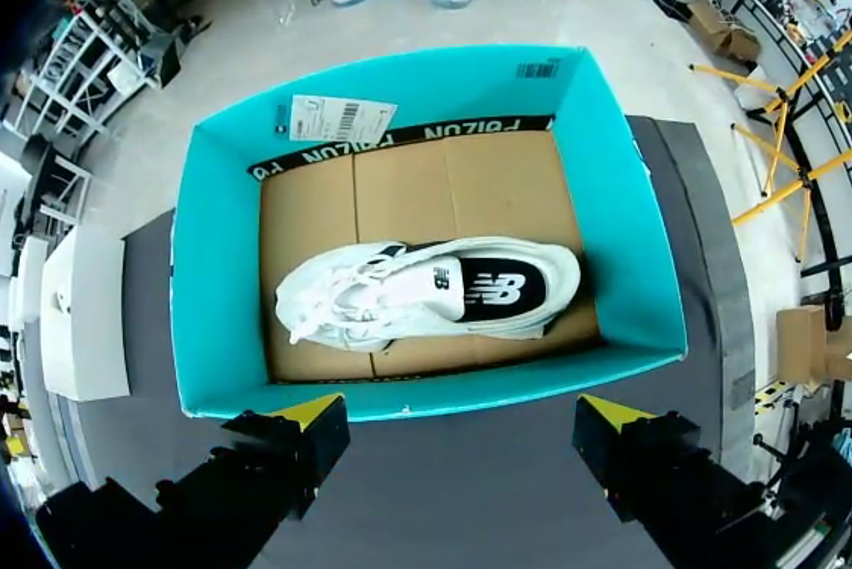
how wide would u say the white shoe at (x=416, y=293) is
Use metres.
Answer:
0.073 metres
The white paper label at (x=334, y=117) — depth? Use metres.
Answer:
0.280 metres
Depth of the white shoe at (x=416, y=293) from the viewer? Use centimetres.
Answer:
25.0 centimetres
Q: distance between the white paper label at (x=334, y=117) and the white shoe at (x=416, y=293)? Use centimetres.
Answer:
20.7 centimetres
